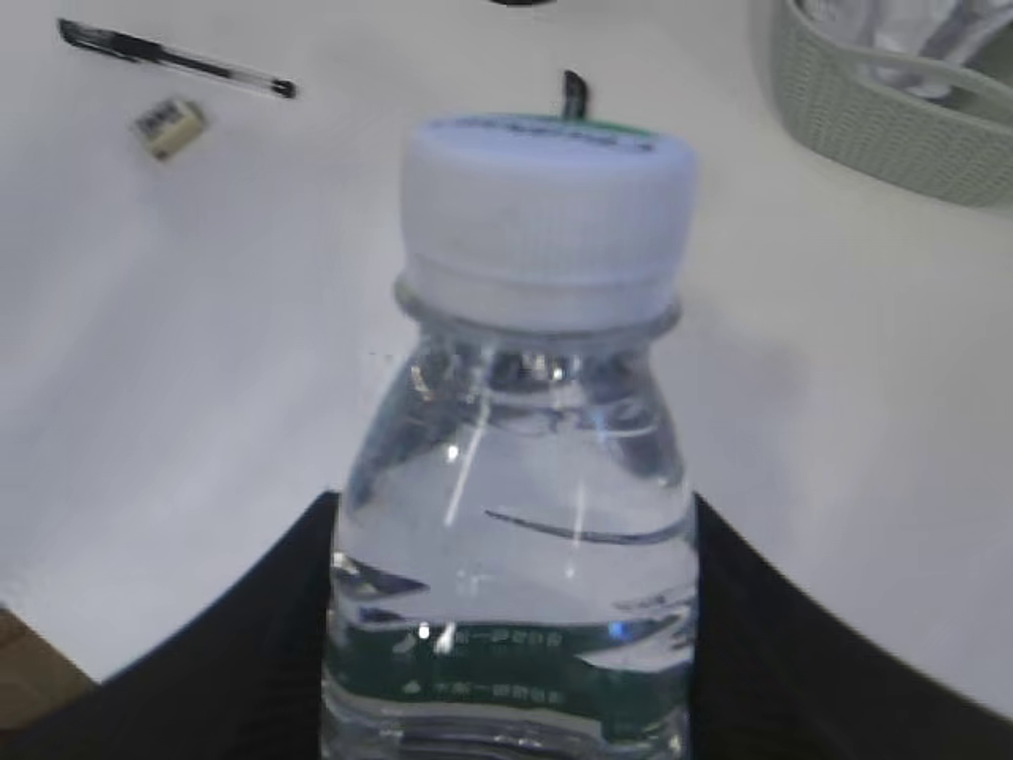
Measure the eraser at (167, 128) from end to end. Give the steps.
Physical span ≈ 3.4 cm
Edges: (144, 146), (196, 107)
Span in the image = √((196 - 144)² + (146 - 107)²) = 65 px
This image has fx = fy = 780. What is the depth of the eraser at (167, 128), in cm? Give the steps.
Distance from the camera = focal length × physical span / span in the image = 780 × 3.4 / 65 = 40.8 cm
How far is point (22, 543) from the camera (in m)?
0.374
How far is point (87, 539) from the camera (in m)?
0.370
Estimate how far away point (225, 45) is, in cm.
44.1
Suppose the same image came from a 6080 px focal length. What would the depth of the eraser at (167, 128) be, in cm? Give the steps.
Distance from the camera = focal length × physical span / span in the image = 6080 × 3.4 / 65 = 318.0 cm
